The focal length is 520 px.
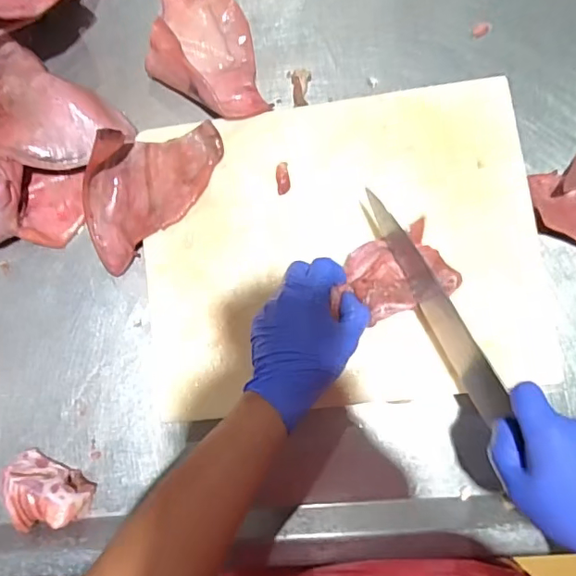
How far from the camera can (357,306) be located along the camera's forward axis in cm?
47.3

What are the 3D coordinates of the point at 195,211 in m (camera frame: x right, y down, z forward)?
(-0.094, -0.076, 0.515)

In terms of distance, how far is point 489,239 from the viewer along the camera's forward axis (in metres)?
0.53

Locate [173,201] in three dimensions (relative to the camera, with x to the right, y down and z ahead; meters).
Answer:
(-0.116, -0.086, 0.511)

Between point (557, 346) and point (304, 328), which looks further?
point (557, 346)

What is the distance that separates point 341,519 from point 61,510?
0.26 metres

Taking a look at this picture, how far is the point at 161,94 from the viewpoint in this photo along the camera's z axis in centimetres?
56.2

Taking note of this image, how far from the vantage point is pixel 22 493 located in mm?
446

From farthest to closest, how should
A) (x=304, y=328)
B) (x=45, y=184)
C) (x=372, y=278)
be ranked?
(x=45, y=184) > (x=372, y=278) > (x=304, y=328)

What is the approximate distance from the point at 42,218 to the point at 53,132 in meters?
0.09

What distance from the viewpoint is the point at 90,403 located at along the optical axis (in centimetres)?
50.9

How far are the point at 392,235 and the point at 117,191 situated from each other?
278 millimetres

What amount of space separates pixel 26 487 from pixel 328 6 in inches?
22.83

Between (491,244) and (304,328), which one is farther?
(491,244)

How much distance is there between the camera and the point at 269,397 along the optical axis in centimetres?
42.5

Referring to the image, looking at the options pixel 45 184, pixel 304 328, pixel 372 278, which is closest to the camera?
pixel 304 328

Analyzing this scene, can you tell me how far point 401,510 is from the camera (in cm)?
49.3

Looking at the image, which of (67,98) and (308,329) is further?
(67,98)

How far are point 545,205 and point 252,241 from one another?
28.9 cm

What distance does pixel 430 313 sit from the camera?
0.47 meters

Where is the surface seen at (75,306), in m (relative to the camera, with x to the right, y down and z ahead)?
(-0.227, 0.021, 0.526)

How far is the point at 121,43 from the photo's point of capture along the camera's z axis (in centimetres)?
56.6

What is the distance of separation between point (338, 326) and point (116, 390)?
0.24m
